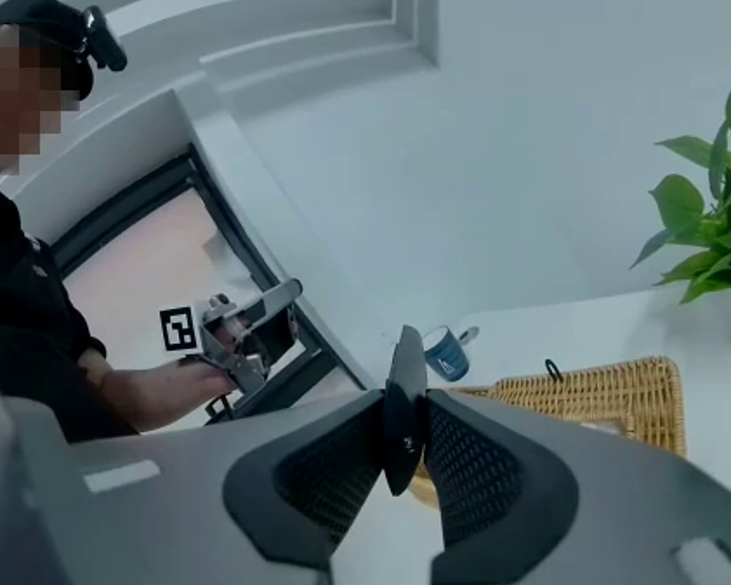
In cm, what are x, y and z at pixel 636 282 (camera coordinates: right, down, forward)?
(112.0, -1.5, 75.2)

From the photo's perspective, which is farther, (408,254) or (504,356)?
(408,254)

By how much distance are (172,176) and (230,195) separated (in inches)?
15.35

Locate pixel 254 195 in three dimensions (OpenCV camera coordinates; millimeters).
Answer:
(-275, -229, 599)

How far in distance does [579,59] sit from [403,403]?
43.02 inches

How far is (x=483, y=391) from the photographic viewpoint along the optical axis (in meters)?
0.28

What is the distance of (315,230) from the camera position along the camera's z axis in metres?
0.67

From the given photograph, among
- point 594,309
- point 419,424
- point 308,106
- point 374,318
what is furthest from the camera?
point 308,106

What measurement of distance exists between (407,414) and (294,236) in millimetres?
580

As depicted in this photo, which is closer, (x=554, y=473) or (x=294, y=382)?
(x=554, y=473)

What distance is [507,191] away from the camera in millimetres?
914

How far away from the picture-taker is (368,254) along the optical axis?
2.333 feet

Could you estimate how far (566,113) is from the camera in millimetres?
631

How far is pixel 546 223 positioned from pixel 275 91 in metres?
1.19

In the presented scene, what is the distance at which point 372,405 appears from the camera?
0.10 m

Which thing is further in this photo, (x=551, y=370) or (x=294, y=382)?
(x=294, y=382)

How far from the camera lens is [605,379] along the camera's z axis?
152mm

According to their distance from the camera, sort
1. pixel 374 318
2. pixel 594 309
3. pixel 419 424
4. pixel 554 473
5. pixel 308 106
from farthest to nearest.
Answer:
pixel 308 106, pixel 374 318, pixel 594 309, pixel 419 424, pixel 554 473

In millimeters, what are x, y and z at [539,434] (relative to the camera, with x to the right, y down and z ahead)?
(49, 43, 62)

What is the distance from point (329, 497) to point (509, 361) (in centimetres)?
43.1

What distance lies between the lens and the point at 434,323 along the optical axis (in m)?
0.74

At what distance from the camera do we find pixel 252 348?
0.35 meters

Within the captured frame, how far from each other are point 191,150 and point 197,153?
0.108 ft
